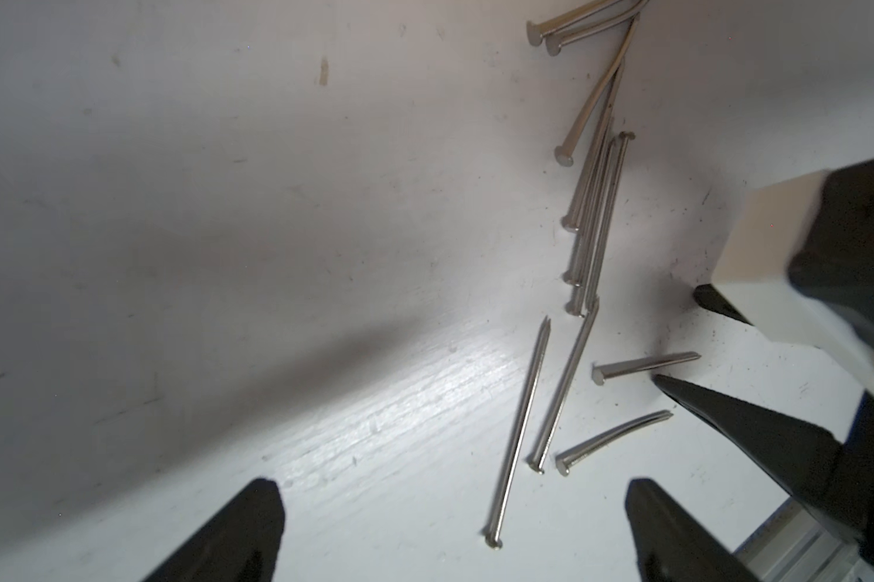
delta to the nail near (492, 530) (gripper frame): 1.4 cm to the right / 7.3 cm down / 3.7 cm forward
